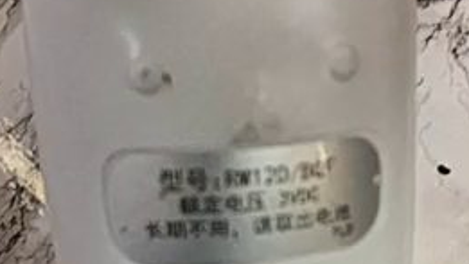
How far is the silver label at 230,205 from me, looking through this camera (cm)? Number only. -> 5.5
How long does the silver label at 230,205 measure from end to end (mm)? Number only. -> 26
